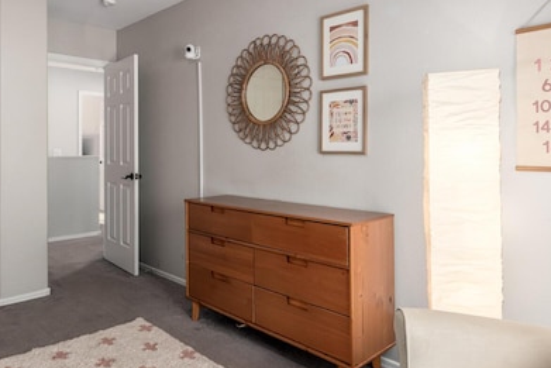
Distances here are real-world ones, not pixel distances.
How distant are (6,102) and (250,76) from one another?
189 centimetres

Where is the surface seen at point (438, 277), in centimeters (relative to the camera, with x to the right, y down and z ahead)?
(66, 37, 187)

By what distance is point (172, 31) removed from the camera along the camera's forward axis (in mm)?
3617

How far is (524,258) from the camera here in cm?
201

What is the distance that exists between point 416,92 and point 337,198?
0.75 metres

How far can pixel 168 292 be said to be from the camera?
3.47 metres

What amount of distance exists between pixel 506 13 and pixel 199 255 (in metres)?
2.18

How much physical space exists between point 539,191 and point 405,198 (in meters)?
0.57

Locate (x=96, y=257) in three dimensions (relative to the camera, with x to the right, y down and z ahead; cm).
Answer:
(-195, 79, 447)

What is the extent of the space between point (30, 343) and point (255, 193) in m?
1.71

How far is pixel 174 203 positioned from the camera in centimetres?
376

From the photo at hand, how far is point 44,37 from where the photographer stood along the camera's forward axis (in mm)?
3137

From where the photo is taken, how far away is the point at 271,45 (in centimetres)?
284

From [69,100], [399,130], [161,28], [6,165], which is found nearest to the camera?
[399,130]

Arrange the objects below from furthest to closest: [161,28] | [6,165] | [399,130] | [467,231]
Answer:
[161,28] > [6,165] > [399,130] > [467,231]

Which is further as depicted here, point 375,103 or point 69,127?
point 69,127

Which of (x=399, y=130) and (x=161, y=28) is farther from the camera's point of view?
(x=161, y=28)

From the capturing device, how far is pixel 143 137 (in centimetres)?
406

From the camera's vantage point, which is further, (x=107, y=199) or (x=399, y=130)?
(x=107, y=199)

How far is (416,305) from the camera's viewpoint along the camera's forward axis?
2322mm

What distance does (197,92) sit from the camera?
3.42m

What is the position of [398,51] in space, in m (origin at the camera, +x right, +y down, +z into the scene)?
(0.64, -0.71, 2.27)

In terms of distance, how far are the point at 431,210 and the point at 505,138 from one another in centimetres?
51
